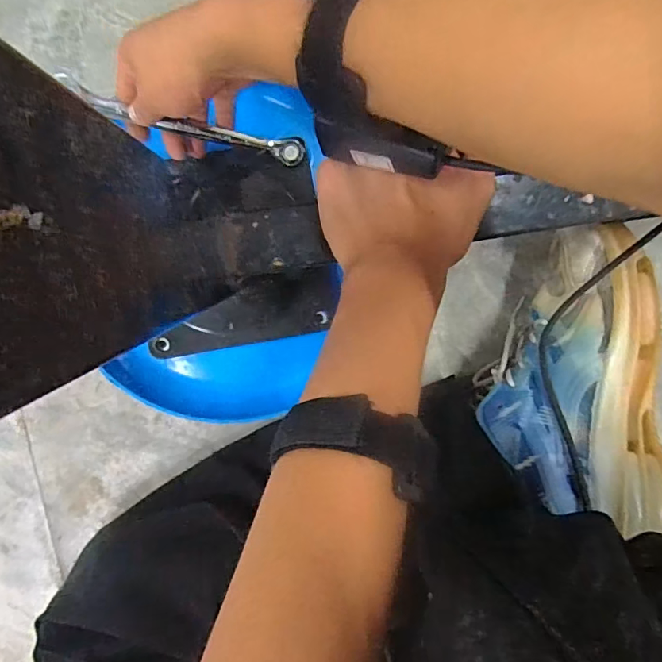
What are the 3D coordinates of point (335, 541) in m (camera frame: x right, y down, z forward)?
(0.001, 0.073, 0.168)

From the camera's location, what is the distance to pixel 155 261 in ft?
0.47

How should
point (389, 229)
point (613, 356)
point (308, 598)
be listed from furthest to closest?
1. point (613, 356)
2. point (389, 229)
3. point (308, 598)

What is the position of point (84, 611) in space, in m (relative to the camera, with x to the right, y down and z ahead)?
(-0.192, 0.219, 0.374)

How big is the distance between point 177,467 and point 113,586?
0.11 meters

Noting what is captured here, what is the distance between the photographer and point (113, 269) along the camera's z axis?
4.35 inches

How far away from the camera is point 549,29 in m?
0.13

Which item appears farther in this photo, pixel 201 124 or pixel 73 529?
pixel 73 529

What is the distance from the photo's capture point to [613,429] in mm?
345

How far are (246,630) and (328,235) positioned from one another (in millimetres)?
205

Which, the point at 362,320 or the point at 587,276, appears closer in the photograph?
the point at 362,320

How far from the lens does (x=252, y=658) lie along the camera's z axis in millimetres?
146

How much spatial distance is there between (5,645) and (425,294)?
1.864 ft

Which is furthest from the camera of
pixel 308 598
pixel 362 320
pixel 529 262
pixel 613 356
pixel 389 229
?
pixel 529 262

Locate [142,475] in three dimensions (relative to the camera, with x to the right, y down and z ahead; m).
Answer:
(-0.180, 0.138, 0.456)

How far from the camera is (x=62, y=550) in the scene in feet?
1.54

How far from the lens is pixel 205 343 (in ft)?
1.36

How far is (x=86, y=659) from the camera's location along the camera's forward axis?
14.25 inches

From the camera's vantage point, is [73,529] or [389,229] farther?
[73,529]

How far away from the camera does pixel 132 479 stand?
45.8 cm

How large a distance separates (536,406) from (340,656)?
25.6 centimetres

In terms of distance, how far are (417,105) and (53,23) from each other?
1.276 feet

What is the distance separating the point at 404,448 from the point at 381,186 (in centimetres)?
14.7
